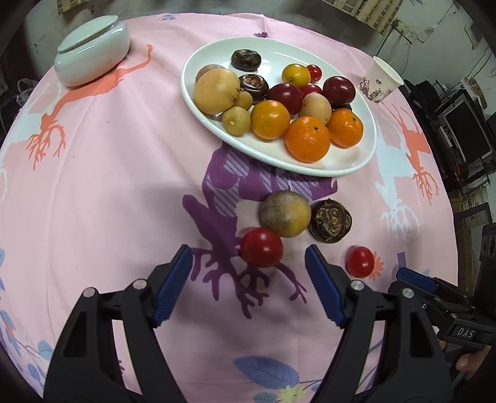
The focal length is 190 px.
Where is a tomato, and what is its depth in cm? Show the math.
Pixel: (262, 249)
Edge pixels: (240, 247), (282, 247)
Span in the image = 282 - 240 = 42 px
Actual span ≈ 3.1 cm
Depth = focal length × actual span / span in the image = 190 × 3.1 / 42 = 14.0 cm
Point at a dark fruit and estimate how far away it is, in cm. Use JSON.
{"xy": [286, 94], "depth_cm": 17.1}
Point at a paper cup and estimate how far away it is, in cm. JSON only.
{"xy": [381, 80], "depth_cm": 22.0}
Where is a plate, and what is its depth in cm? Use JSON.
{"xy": [340, 161], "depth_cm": 18.9}
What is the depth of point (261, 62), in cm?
23.4
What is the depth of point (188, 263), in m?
0.11
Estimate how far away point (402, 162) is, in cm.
23.8
